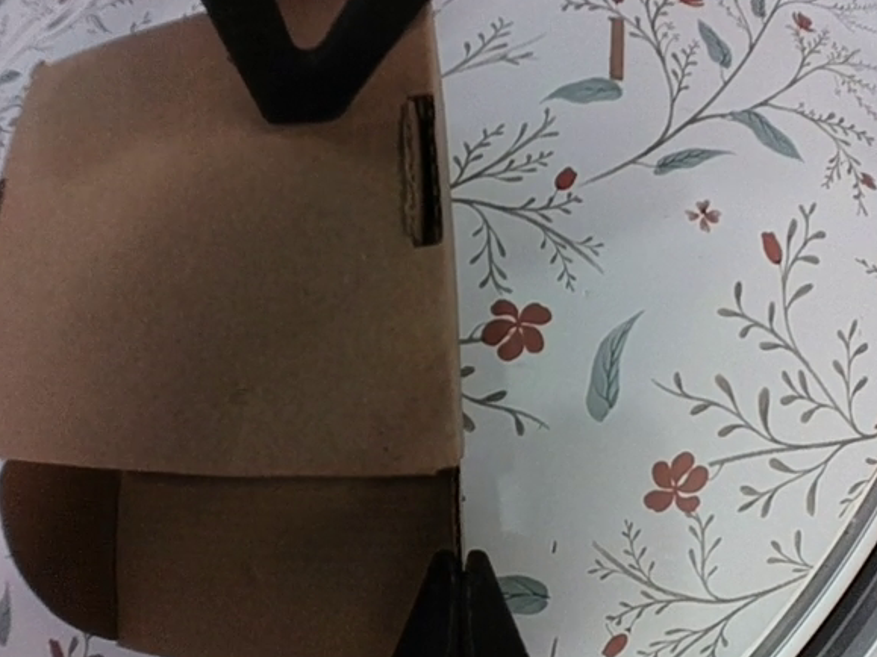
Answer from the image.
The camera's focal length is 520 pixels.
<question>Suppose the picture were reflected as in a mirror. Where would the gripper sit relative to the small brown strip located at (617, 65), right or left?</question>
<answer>Right</answer>
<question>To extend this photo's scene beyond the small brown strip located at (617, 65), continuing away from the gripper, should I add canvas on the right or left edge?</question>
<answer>Right</answer>
